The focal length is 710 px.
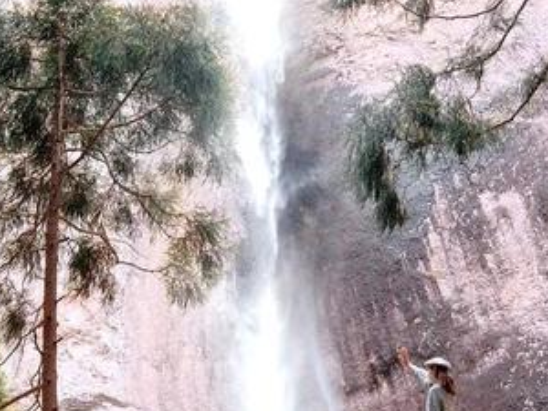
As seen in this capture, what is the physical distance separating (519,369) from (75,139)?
7.82 meters

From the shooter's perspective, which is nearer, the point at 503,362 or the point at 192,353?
the point at 503,362

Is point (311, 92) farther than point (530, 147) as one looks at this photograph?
Yes

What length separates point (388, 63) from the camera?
16.8 m

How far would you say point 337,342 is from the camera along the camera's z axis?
46.5 ft

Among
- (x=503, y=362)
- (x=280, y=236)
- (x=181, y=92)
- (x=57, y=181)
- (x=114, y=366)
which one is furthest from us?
(x=280, y=236)

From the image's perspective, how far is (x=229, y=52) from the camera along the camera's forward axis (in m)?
7.74

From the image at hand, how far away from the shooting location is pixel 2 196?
7.09 m

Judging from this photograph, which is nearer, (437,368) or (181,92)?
(437,368)

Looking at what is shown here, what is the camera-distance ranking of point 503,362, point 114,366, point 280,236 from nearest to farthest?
point 503,362 < point 114,366 < point 280,236

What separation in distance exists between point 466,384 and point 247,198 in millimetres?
7954

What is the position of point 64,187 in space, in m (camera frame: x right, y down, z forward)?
(-2.17, -0.19, 7.29)

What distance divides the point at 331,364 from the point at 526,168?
5.20 meters

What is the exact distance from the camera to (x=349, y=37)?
58.3 ft

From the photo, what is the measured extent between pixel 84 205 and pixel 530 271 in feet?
25.7

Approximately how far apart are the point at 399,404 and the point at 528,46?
7.33m

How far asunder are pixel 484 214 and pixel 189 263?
7.23m

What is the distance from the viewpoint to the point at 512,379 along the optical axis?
11.4m

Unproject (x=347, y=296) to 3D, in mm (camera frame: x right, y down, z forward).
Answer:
(1469, 1834, 14352)

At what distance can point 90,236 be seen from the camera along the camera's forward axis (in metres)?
7.42

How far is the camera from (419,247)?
13.6 metres

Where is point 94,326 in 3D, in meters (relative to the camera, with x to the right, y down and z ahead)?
(-3.76, 2.52, 14.68)

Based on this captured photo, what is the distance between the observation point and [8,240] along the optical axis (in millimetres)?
7523
